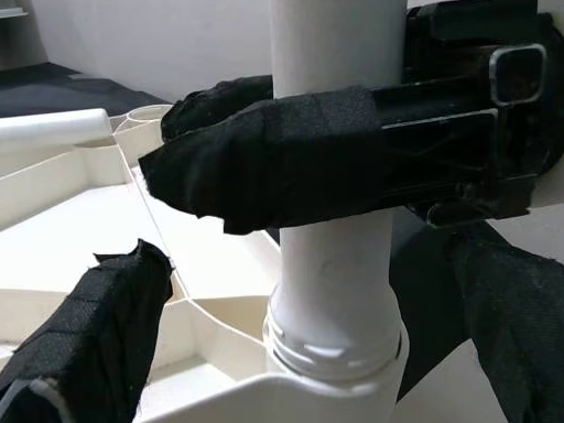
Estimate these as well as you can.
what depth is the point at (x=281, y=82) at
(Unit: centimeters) 10.9 centimeters.
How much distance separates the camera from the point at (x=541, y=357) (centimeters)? 6.8 centimeters.
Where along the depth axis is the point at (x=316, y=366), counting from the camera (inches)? 6.0 inches.
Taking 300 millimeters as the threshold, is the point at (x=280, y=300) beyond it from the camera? No.
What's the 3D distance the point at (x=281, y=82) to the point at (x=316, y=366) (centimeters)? 9.5 centimeters.
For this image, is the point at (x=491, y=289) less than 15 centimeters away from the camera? Yes.
